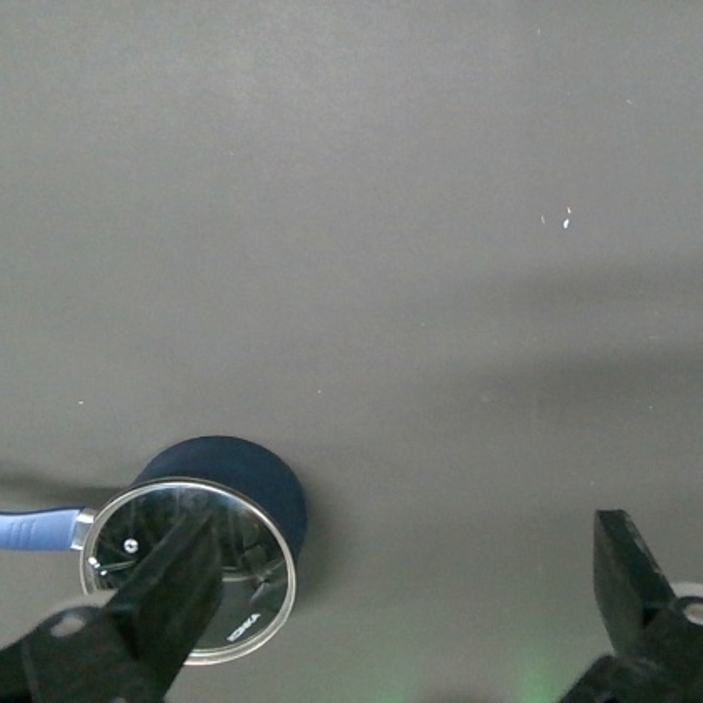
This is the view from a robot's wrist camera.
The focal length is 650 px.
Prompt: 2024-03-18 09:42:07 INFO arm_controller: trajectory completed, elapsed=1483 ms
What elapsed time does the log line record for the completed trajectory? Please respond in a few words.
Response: 1483 ms

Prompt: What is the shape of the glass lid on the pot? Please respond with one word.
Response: Round

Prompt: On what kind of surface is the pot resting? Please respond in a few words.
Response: A plain grey surface

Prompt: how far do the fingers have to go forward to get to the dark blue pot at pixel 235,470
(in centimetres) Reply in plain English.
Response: The forward distance from the fingertips along the gripper's pointing direction to the dark blue pot at pixel 235,470 is 36.3cm.

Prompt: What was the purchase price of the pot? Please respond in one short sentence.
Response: The price of the pot cannot be determined from the photo.

